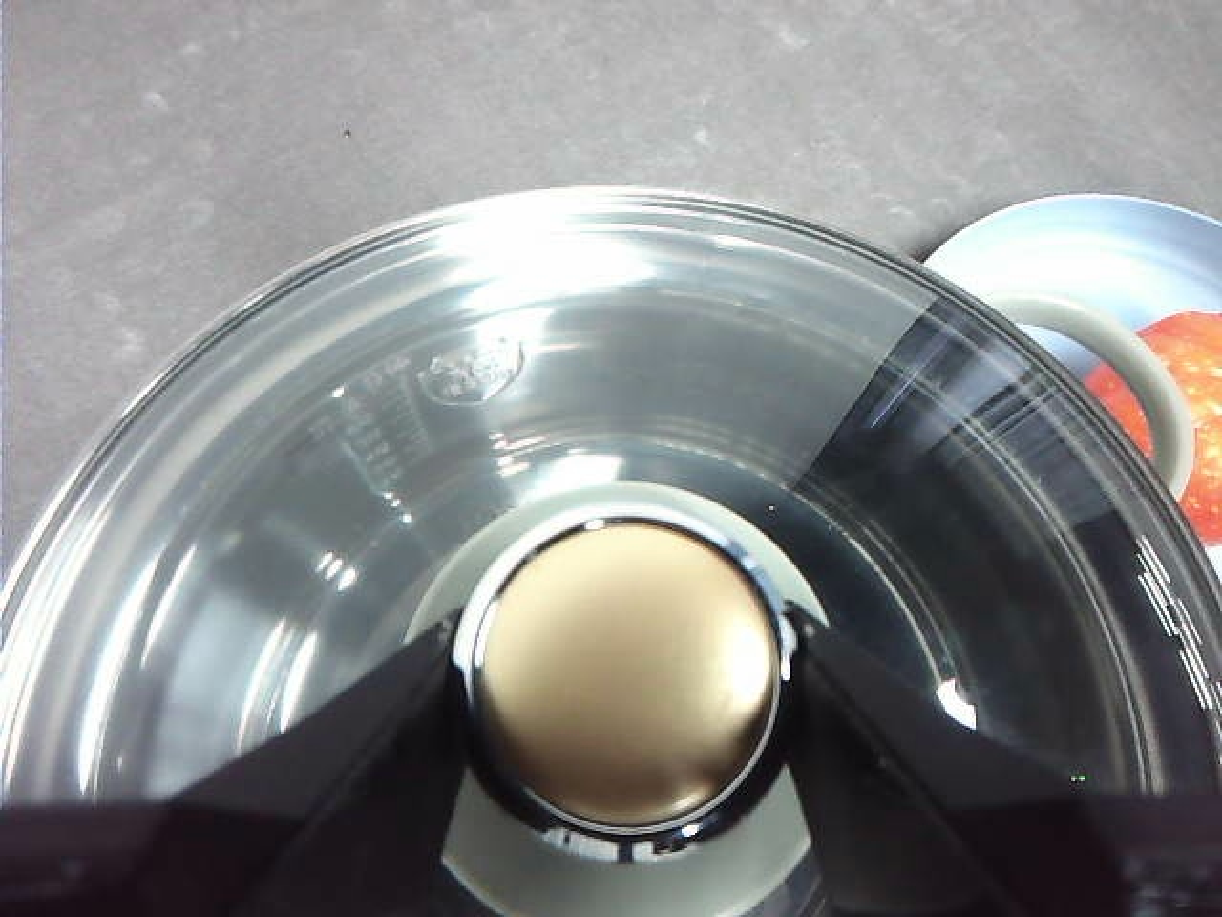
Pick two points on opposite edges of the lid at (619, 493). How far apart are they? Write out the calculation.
Actual span ~ 22.4 cm
Edge pixels: (59, 499), (1159, 488)
Span in the image = sqrt((1159 - 59)**2 + (499 - 488)**2) = 1100 px
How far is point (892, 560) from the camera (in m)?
0.21
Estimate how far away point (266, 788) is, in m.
0.08
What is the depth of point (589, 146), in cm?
37.9
